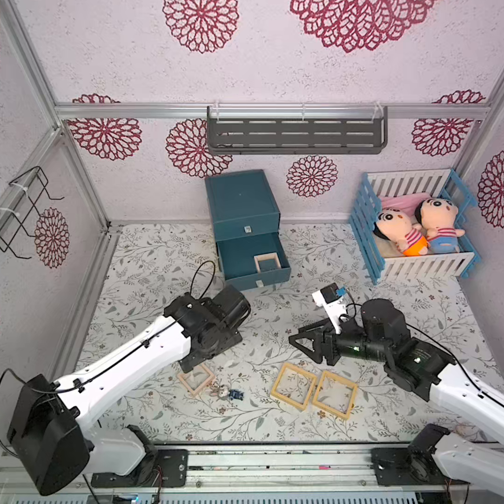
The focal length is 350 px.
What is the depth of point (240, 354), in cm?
92.9
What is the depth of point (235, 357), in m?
0.93
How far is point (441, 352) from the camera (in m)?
0.57
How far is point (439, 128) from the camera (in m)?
1.02
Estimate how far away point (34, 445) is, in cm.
43.0
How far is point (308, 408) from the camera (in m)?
0.84
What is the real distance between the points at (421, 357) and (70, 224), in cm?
99.4
